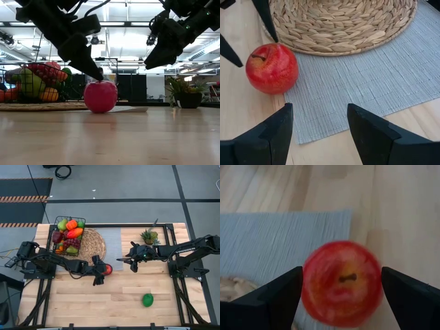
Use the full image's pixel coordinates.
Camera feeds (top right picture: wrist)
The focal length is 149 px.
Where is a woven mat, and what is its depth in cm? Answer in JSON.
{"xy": [341, 23], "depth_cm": 31.7}
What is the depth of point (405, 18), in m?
0.303
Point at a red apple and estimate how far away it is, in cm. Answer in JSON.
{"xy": [272, 68], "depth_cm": 20.4}
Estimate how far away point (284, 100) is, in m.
0.253
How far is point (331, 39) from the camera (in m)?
0.295
